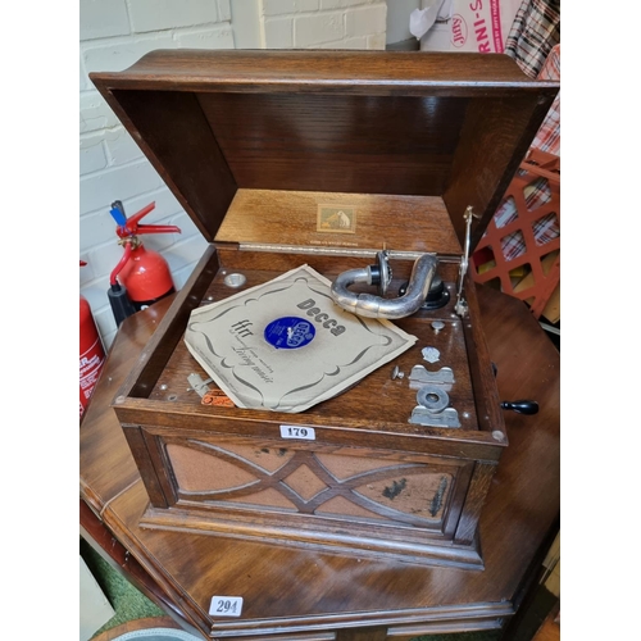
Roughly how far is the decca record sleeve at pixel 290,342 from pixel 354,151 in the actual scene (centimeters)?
Approximately 25.5 cm.
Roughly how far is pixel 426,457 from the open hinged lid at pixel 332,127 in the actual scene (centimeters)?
Approximately 40.5 cm.
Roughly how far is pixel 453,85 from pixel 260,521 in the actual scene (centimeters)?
Approximately 49.0 cm.
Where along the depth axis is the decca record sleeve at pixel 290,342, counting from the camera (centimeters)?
Approximately 77.1 cm.
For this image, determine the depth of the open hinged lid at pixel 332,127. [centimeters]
Approximately 81.7 cm.
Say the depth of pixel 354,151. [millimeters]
Approximately 841 mm.
